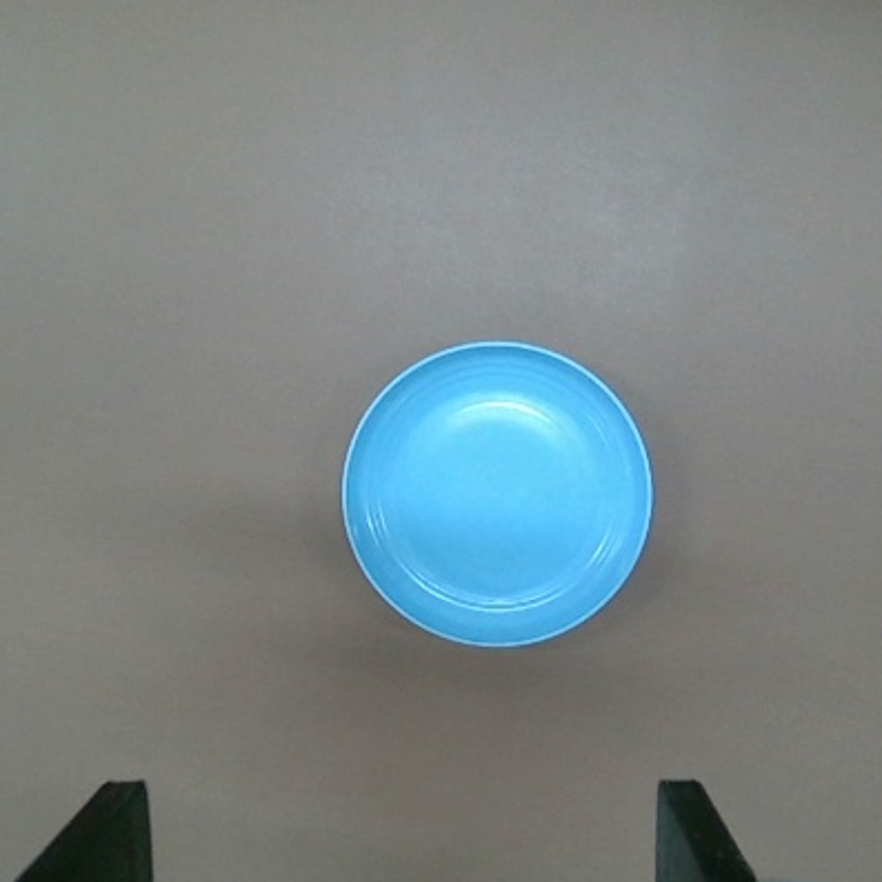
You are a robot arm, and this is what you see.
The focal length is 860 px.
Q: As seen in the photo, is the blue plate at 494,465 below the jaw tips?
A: No.
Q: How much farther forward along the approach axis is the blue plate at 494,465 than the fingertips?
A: The blue plate at 494,465 is 405 mm ahead.
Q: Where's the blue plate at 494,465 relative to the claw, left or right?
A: The blue plate at 494,465? right.
